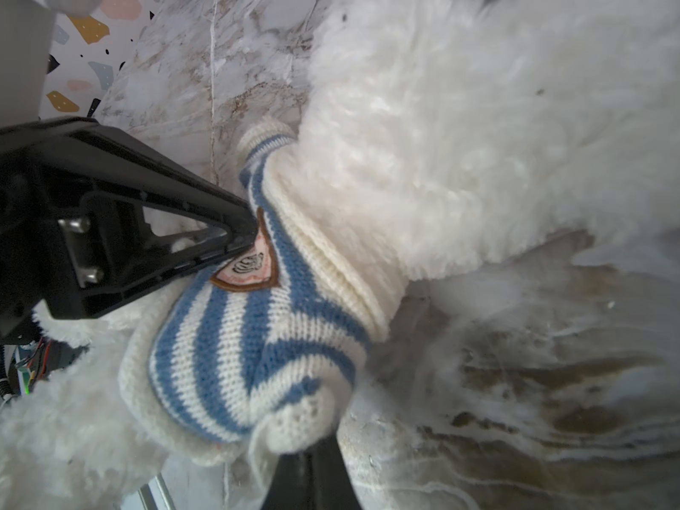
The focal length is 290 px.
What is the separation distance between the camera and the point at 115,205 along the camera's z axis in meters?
0.11

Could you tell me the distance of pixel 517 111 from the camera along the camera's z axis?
0.08m

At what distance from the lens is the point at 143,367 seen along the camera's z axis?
90 mm

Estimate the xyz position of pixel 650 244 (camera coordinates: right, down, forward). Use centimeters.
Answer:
(12.5, -0.4, 13.1)

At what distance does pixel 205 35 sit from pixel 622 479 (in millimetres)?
476

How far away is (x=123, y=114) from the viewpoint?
1.214 feet

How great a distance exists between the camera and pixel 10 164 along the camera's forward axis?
0.08 meters

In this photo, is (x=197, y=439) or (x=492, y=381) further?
(x=492, y=381)

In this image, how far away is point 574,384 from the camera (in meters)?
0.13

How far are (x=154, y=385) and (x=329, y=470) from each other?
6.2 cm

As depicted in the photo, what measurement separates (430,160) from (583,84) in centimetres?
3.8

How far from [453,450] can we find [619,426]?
0.195ft

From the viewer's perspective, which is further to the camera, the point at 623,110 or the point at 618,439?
the point at 618,439

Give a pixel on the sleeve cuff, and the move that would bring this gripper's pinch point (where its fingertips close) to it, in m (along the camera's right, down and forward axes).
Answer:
(296, 420), offset (0.000, -0.009, -0.019)

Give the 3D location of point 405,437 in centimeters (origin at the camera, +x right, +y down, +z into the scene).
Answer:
(3.0, 8.1, 14.2)

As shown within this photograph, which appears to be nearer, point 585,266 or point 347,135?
point 347,135

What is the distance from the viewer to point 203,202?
4.46 inches

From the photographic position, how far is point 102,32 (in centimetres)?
43.3
